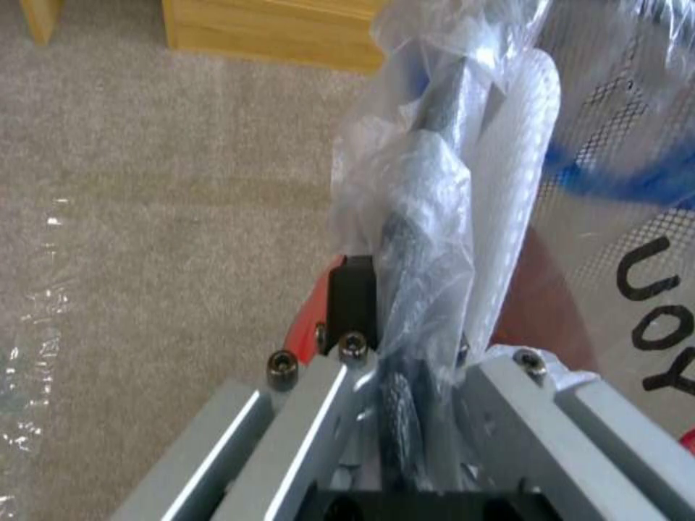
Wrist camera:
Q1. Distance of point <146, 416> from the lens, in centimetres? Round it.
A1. The camera sees point <146, 416> at a depth of 37 centimetres.

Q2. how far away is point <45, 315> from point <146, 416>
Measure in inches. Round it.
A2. Straight-line distance, point <146, 416> to point <45, 315>: 6 inches.

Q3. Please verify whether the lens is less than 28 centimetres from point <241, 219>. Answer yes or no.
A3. no

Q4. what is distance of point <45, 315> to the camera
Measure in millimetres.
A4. Relative to the camera, point <45, 315> sits at a depth of 392 millimetres.

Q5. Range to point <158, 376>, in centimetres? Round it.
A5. Point <158, 376> has a depth from the camera of 39 centimetres.

